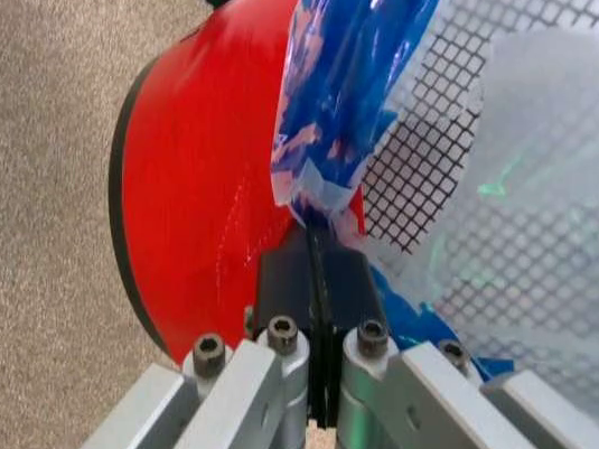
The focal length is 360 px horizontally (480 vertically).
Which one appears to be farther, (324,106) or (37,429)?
(37,429)

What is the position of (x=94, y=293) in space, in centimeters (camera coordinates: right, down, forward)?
(-18.7, 4.8, 31.8)

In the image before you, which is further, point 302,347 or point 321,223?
point 321,223

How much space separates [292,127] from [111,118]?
307 millimetres

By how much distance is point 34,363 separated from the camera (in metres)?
0.273

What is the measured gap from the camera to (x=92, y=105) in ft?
1.141

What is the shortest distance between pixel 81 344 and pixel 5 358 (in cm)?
5.5

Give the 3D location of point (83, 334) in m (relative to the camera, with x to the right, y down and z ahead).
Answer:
(-0.191, 0.073, 0.305)

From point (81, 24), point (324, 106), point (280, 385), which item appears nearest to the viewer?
point (280, 385)

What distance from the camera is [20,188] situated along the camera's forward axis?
11.42 inches

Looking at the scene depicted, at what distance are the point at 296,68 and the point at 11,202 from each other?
288mm

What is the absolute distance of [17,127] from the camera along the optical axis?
11.66 inches

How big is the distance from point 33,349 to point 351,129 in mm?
295

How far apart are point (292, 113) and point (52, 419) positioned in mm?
288

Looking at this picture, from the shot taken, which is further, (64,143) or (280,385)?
(64,143)

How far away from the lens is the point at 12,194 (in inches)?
11.22

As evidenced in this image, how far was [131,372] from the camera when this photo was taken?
1.079ft

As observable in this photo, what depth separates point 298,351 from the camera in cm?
9.0

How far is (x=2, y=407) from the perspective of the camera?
0.253 metres

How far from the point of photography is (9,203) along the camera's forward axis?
11.12 inches

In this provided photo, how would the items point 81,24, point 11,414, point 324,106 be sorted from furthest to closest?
point 81,24
point 11,414
point 324,106

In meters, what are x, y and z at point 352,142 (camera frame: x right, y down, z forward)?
(0.017, -0.020, 0.119)

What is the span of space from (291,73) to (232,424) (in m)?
0.086
